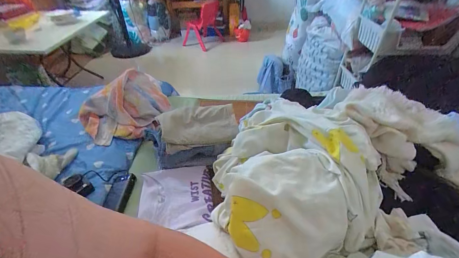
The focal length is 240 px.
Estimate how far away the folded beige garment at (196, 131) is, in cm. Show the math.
Edges: (161, 136), (237, 122)
True span: about 26.5 cm
Apparent span = sqrt((237 - 161)^2 + (136 - 122)^2) = 77 px
Distance from the camera = focal length * true span / apparent span = 240 * 26.5 / 77 = 82.6 cm
